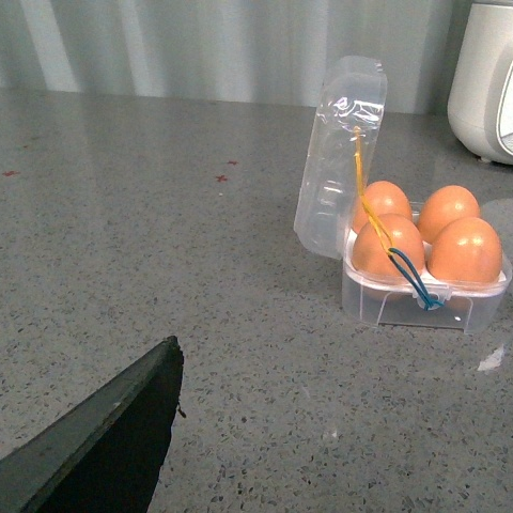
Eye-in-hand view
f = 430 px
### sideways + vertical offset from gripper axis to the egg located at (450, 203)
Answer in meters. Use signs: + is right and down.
(0.078, 0.036)

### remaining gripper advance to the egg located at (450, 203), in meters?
0.181

